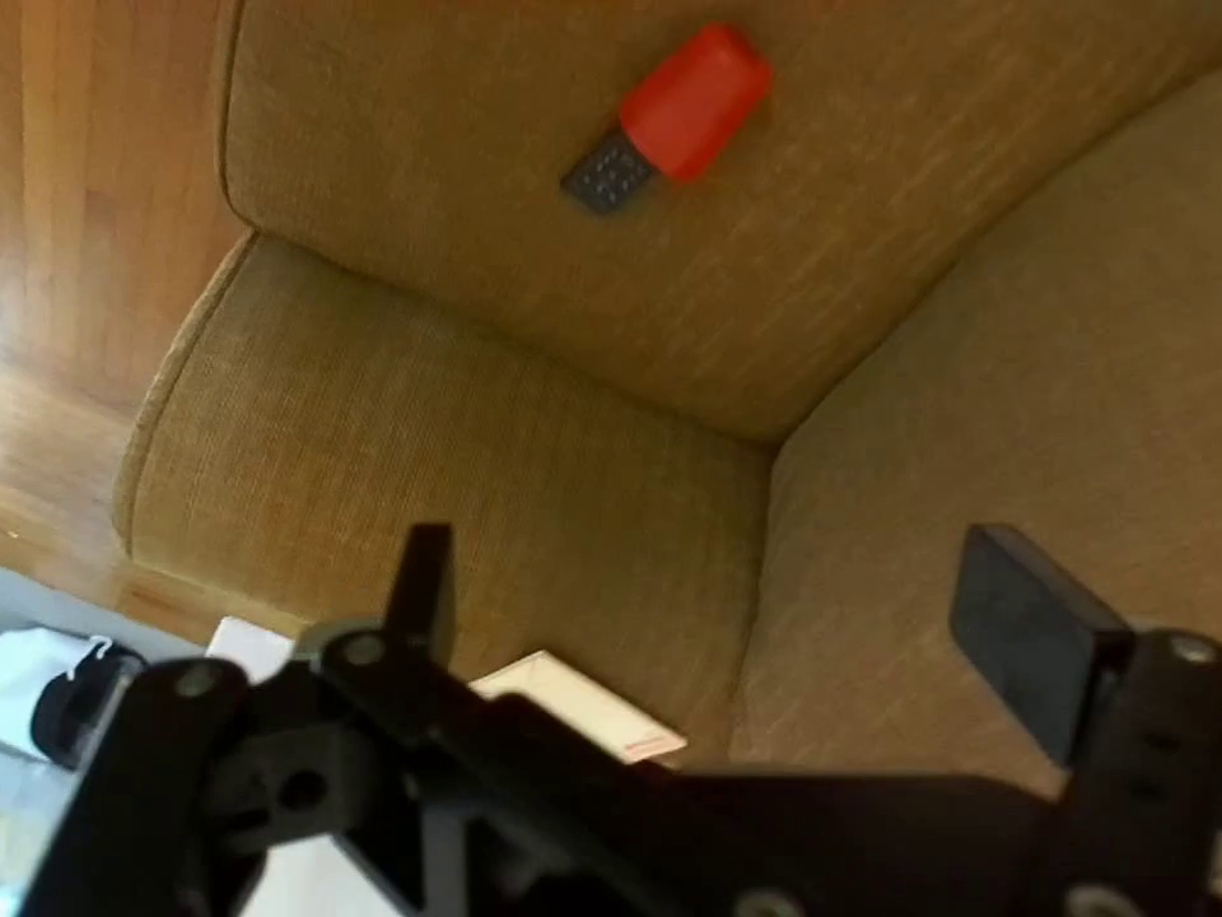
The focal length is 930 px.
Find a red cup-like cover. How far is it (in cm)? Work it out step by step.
Position in the image: (695, 103)
Opposite edges: (660, 63), (732, 134)
Apparent span = √((732 - 660)² + (134 - 63)²) = 101 px
Real span ≈ 6.7 cm
Depth = focal length × real span / apparent span = 930 × 6.7 / 101 = 61.7 cm
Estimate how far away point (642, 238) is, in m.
0.773
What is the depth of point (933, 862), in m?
0.084
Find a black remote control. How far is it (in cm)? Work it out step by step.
Position in the image: (610, 171)
Opposite edges: (585, 153), (629, 200)
Apparent span = √((629 - 585)² + (200 - 153)²) = 64 px
Real span ≈ 5.1 cm
Depth = focal length × real span / apparent span = 930 × 5.1 / 64 = 74.1 cm
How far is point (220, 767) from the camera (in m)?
0.097
